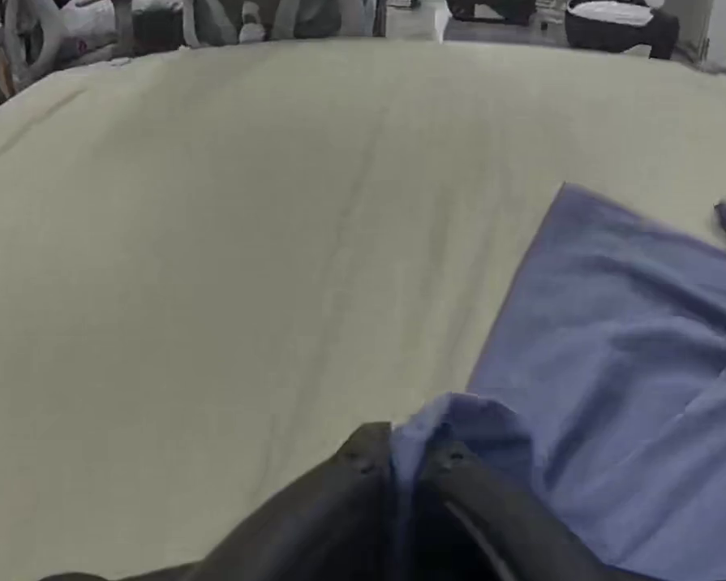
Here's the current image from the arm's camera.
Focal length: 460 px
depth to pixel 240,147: 0.475 metres.
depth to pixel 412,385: 0.249 metres.
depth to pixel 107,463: 0.219 metres.
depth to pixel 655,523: 0.173 metres.
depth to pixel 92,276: 0.331 metres.
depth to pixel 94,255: 0.351 metres.
